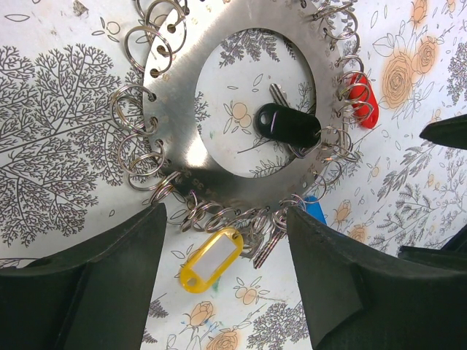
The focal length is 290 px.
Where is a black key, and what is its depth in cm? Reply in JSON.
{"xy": [279, 123], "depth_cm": 17.7}
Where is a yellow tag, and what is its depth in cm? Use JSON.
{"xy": [222, 248], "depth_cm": 18.6}
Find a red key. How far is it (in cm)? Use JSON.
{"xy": [359, 92], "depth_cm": 20.9}
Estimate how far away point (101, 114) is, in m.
0.14
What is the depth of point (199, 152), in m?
0.16
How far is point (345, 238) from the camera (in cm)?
9.8
